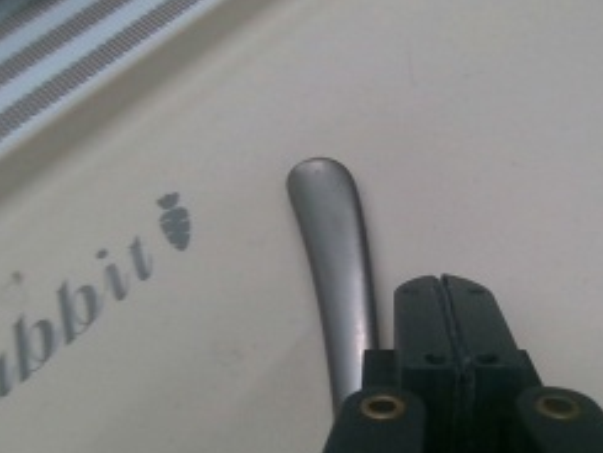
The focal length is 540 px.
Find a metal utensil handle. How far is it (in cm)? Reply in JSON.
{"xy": [321, 183], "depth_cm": 14.6}
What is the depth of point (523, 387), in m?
0.078
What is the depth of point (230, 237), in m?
0.144
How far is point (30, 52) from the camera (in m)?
0.188
